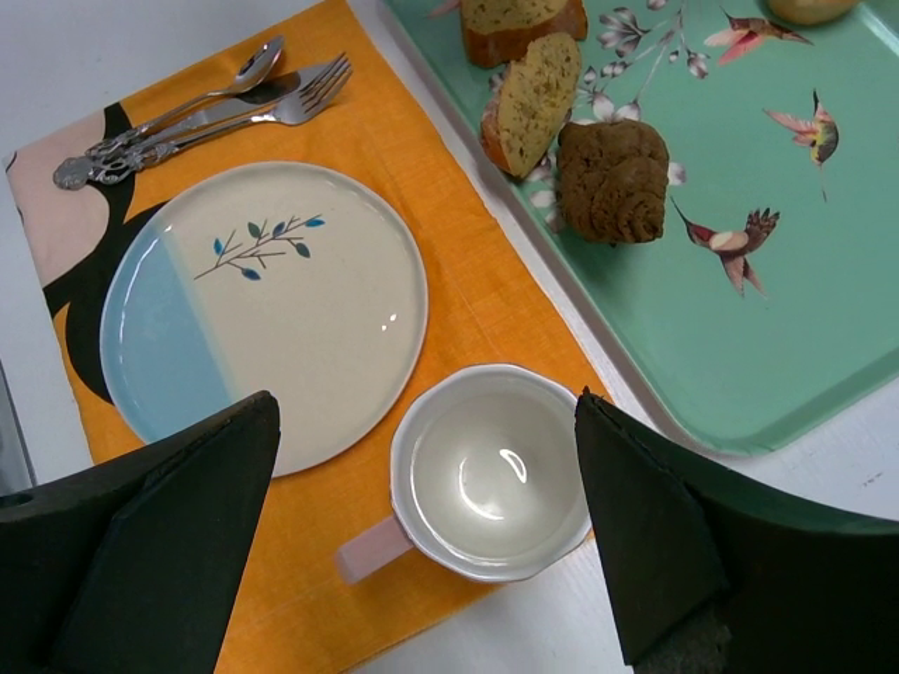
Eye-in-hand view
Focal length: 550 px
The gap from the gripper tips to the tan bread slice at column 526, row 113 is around 25 centimeters.
